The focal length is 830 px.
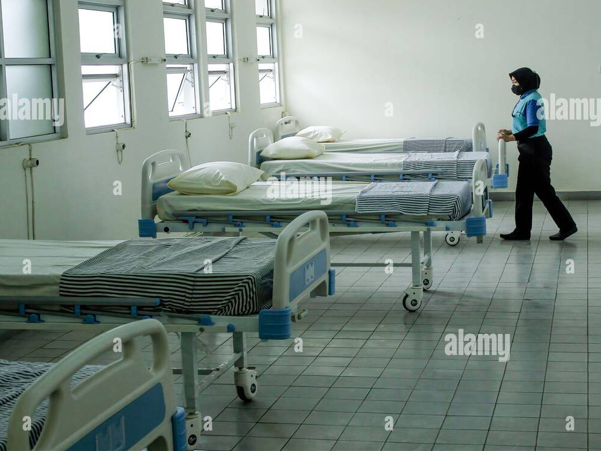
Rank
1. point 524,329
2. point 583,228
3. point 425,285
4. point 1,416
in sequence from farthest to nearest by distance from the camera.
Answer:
point 583,228
point 425,285
point 524,329
point 1,416

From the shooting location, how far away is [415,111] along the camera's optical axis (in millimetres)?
10011

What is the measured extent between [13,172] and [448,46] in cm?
611

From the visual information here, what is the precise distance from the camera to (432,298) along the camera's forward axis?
579 cm

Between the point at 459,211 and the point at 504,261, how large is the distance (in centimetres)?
168

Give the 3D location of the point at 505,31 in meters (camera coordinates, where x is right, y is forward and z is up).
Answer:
(2.38, 9.61, 2.25)

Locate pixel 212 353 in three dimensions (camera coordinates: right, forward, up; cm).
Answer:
(-51, 481, -74)

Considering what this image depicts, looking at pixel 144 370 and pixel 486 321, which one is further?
pixel 486 321

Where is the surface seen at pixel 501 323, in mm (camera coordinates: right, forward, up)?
(1233, 5098, -603)

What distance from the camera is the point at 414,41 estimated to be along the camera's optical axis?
390 inches

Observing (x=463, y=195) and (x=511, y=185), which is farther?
(x=511, y=185)

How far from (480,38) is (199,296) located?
23.7 feet

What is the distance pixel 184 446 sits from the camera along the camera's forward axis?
8.27 ft

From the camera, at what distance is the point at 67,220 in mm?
5763

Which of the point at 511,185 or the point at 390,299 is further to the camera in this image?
the point at 511,185

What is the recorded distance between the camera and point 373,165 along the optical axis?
7609 mm

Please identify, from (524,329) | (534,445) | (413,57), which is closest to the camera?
(534,445)

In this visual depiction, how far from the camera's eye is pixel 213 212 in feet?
18.6

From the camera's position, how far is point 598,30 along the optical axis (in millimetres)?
9381

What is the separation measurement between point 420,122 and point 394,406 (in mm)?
6598

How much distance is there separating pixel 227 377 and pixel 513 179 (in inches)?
253

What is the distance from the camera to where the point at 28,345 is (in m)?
5.13

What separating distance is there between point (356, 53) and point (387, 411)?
7001 mm
